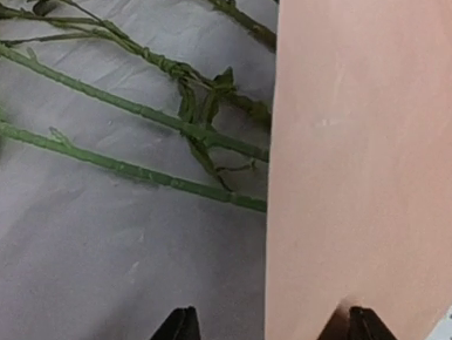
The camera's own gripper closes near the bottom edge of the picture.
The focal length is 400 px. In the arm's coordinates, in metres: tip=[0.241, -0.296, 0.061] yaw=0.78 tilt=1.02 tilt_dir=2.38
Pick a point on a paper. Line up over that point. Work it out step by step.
Paper: at (406, 144)
Going straight down, the gripper lands at: (273, 327)
Offset right in the picture ≈ 0.039 m
Offset up in the picture ≈ 0.050 m
Picture right, in the arm's axes = (cos(yaw), sin(yaw)) = (cos(0.78), sin(0.78)) = (0.711, 0.703)
Picture up, in the arm's axes = (-sin(yaw), cos(yaw)) = (-0.703, 0.711)
Move = offset right × picture right + offset up × picture up = 0.039 × (0.711, 0.703) + 0.050 × (-0.703, 0.711) = (-0.007, 0.063) m
Goal = tip + move = (0.241, -0.296) + (-0.007, 0.063) = (0.234, -0.233) m
Distance to move = √((-0.007)² + 0.063²) = 0.063 m
Lined up before the move (within 0.02 m)? 0.063 ≥ 0.02, so no
